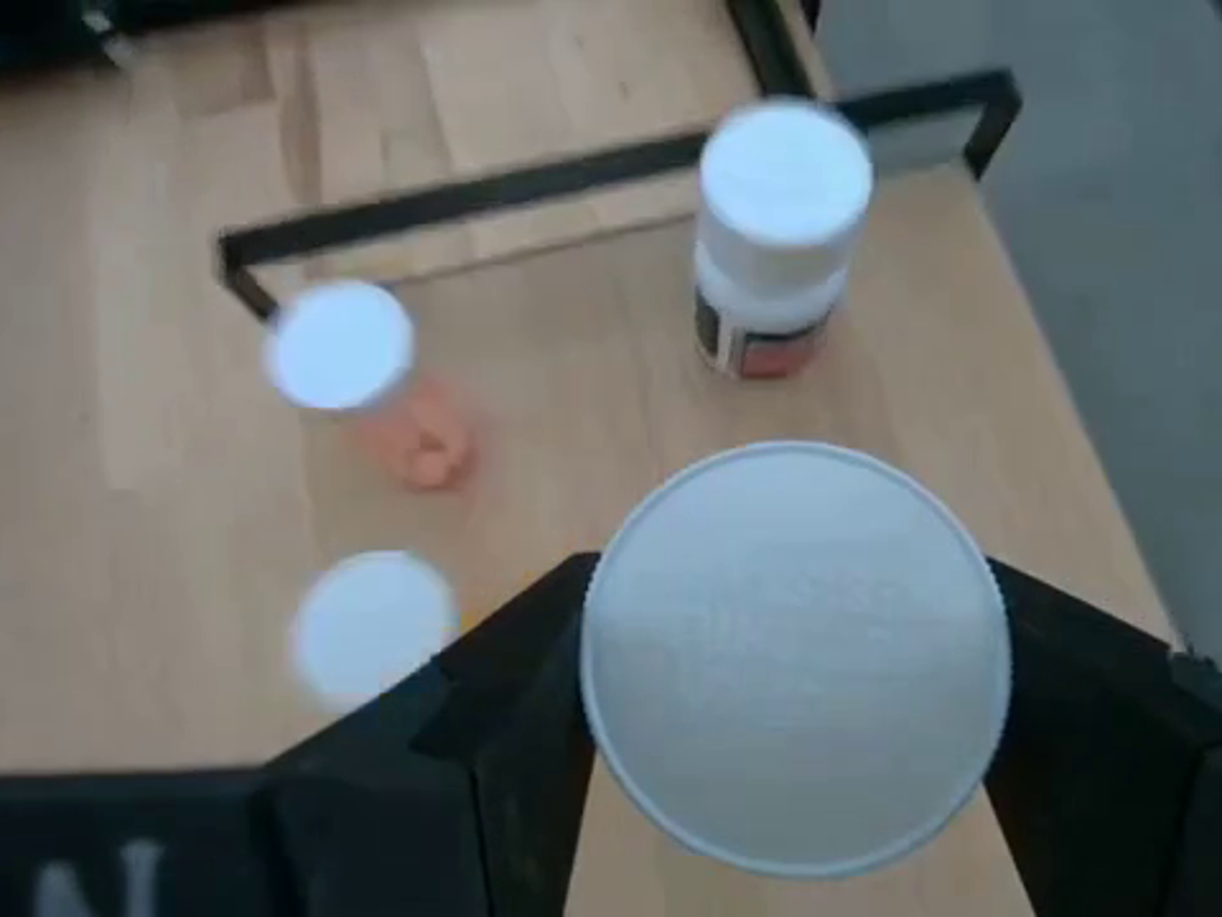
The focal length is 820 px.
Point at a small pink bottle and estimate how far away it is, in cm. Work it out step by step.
Pixel: (339, 347)
Edges: (346, 426), (414, 333)
Size in the image = √((414 − 346)² + (426 − 333)²) = 115 px
Real size ≈ 2.1 cm
Depth = focal length × real size / size in the image = 820 × 2.1 / 115 = 15.0 cm
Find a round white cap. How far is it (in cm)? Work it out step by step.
Pixel: (375, 625)
Edges: (295, 671), (439, 575)
Size in the image = √((439 − 295)² + (671 − 575)²) = 173 px
Real size ≈ 2.8 cm
Depth = focal length × real size / size in the image = 820 × 2.8 / 173 = 13.3 cm
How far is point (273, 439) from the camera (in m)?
0.365
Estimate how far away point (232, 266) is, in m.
0.194
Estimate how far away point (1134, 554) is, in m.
0.204
